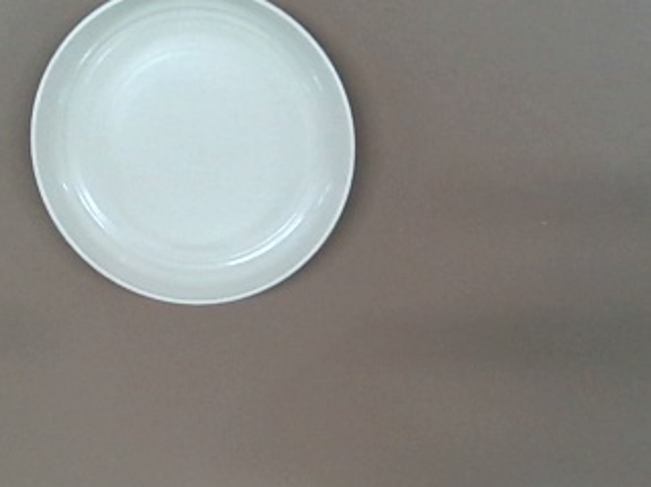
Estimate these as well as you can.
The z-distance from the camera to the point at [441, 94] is 19.8 inches.
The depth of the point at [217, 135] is 19.6 inches.
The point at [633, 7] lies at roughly 19.4 inches from the camera.
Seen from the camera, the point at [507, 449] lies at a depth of 22.8 inches.
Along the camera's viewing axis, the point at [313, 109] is 19.3 inches out.
